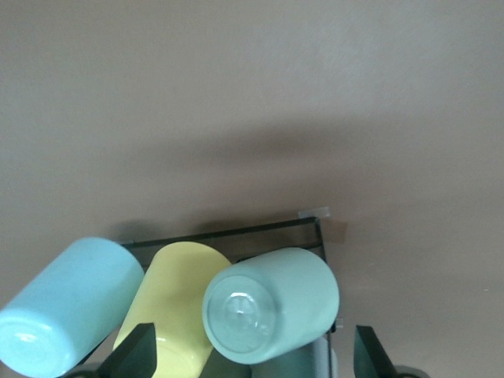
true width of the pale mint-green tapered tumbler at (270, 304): 60 mm.
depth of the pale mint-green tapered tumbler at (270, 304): 193 mm.
